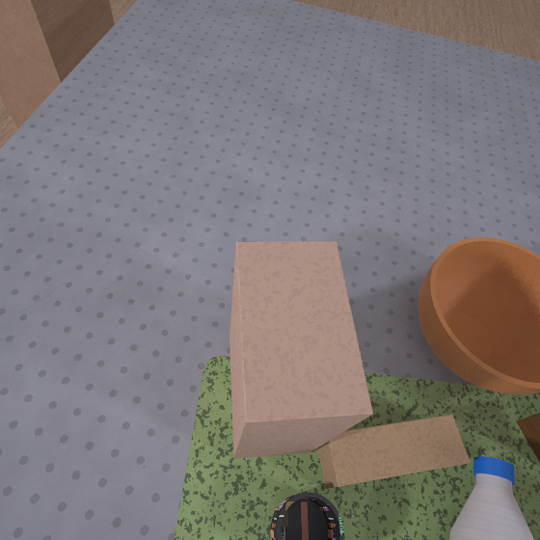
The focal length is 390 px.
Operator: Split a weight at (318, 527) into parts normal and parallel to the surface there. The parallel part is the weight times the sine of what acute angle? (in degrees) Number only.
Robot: 0
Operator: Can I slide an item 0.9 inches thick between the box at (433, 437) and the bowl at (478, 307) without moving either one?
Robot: yes
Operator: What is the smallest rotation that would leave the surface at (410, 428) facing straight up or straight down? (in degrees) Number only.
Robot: 0
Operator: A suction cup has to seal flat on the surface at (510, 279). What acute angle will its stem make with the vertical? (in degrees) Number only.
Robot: 69
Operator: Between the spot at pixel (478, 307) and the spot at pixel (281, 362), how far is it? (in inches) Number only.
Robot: 12.5
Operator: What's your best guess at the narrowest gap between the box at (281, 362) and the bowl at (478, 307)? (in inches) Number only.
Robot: 4.4
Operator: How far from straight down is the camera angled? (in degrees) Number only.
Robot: 32
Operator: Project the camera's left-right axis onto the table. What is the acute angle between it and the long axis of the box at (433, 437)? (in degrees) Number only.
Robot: 9
